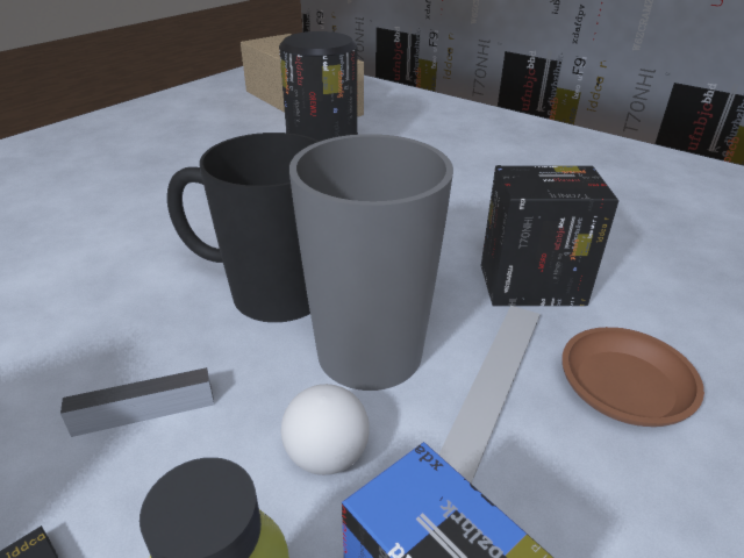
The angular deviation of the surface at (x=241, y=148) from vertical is 2 degrees.
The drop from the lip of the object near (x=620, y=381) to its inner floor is 0.01m.
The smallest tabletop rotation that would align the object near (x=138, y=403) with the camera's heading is 72 degrees.
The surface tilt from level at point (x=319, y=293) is 86 degrees.
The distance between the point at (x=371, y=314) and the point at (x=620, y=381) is 0.16m.
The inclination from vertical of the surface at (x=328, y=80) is 0 degrees.
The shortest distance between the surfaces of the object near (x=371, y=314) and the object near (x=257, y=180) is 0.01m.
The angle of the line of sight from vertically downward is 54 degrees.
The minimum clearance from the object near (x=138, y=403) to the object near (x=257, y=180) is 0.06m.
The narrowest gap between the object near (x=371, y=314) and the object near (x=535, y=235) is 0.06m.
